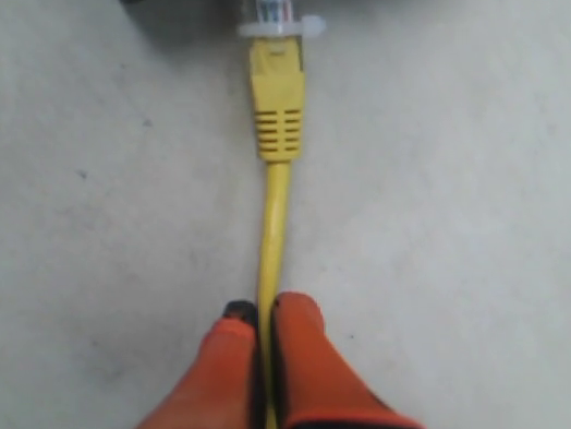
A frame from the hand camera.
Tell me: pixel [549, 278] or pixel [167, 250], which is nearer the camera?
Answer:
Pixel [167, 250]
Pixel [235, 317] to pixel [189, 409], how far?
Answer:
3.0 cm
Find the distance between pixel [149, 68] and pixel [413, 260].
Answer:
9.1 cm
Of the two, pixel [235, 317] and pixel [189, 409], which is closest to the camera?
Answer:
Pixel [189, 409]
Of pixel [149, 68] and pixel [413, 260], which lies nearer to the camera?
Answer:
Pixel [149, 68]
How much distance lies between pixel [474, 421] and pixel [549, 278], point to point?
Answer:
5.3 cm
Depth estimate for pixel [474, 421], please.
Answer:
18.5 cm
